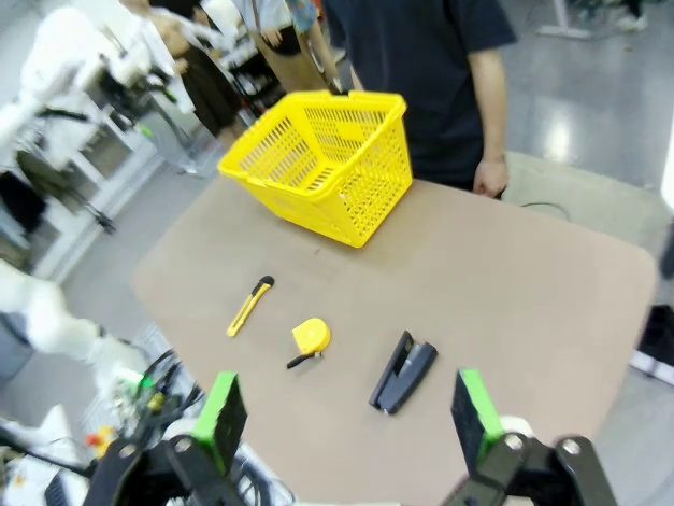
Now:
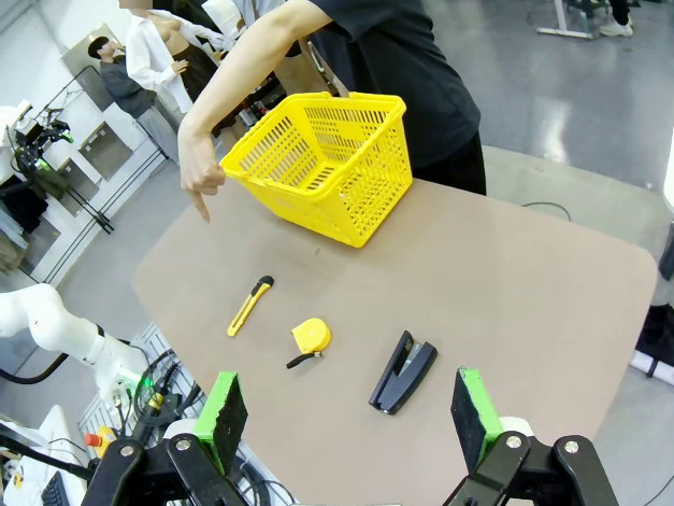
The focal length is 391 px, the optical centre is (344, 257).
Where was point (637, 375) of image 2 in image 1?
[638, 375]
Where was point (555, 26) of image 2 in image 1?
[555, 25]
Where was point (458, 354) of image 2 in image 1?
[458, 355]
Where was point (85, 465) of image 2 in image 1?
[87, 464]
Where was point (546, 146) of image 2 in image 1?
[546, 147]
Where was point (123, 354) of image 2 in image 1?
[123, 355]
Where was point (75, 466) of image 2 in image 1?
[78, 465]
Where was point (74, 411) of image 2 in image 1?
[75, 411]
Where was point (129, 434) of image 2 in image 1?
[130, 433]
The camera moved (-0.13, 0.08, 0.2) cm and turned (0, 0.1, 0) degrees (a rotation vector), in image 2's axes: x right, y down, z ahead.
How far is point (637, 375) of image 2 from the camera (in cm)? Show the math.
In image 1: (638, 375)
Lens distortion: too large to triangulate
Estimated depth ≈ 107.9 cm
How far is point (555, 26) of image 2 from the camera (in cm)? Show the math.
In image 1: (555, 25)
Lens distortion: too large to triangulate
Estimated depth ≈ 265.2 cm
